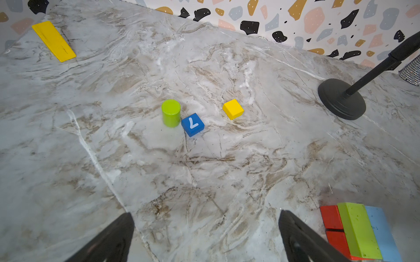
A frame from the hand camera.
[request] How far past the fingertips, in the pointing direction, is the cylinder near 171,113? A rough figure will do.
[reply] 16 cm
[request] On which side, left or right, of the fingers is the cylinder near 171,113?
[reply] left
